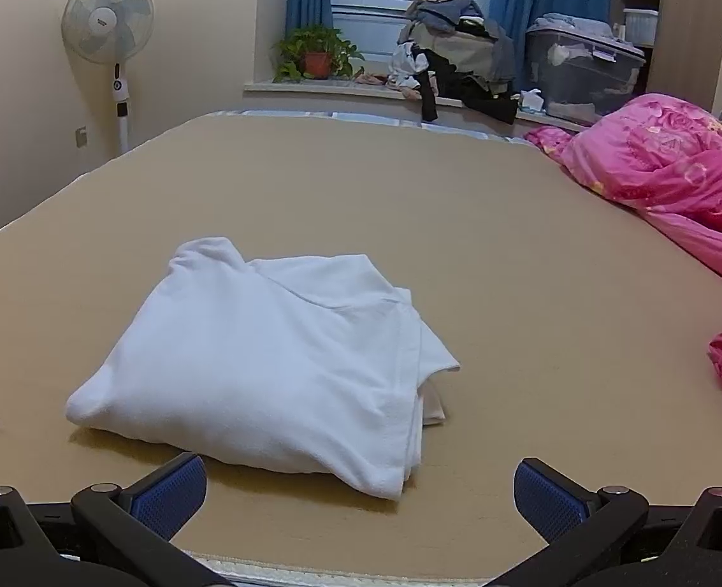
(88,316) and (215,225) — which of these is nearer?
(88,316)

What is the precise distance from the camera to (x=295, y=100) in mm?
2102

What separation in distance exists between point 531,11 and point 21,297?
8.667 feet

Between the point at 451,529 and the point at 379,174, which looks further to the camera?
the point at 379,174

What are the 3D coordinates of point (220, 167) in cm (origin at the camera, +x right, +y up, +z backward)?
(-30.3, 27.8, -98.6)

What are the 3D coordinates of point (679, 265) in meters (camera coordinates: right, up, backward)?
(0.619, 0.073, -0.789)

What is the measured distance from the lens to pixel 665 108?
45.33 inches

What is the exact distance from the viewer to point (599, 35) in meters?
1.787

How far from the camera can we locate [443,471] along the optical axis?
1.137 ft

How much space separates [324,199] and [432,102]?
1.385 metres

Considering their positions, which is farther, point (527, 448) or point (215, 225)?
point (215, 225)

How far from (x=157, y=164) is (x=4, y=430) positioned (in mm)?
811

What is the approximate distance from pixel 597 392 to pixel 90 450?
481mm

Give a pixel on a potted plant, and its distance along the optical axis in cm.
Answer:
(318,54), 224.6 cm

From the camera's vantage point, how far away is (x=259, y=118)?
4.948 ft

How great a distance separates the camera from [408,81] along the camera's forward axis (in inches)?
80.25

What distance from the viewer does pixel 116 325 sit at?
1.555 ft

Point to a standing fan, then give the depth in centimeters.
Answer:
(111, 41), 170.4 centimeters

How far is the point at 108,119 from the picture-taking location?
6.736ft
